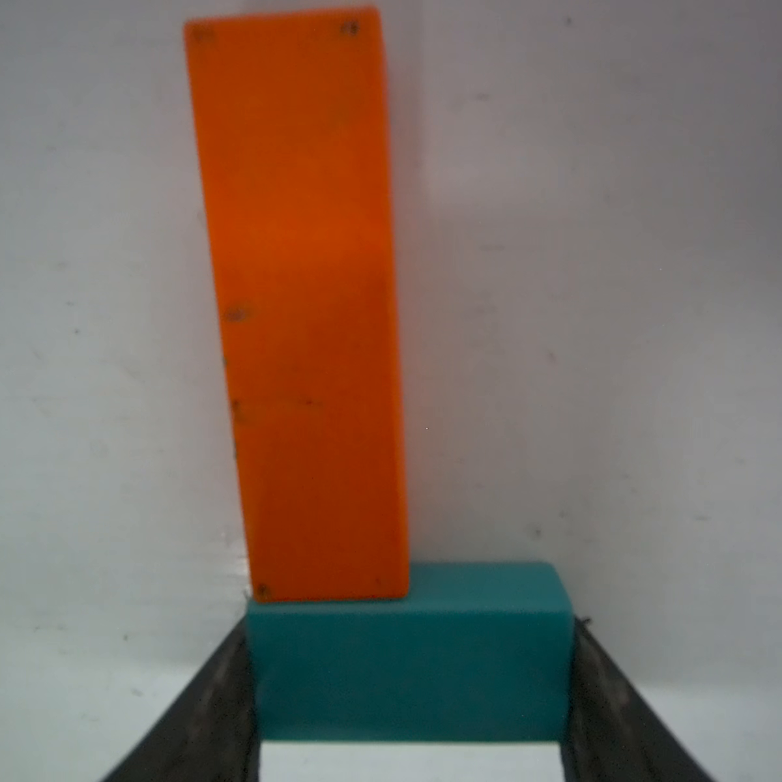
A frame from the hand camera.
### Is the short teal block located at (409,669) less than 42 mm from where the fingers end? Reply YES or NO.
YES.

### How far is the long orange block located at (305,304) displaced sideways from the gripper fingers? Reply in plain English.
Looks like 15 mm left.

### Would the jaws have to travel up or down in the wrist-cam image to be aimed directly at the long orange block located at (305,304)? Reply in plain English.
Nudge it up.

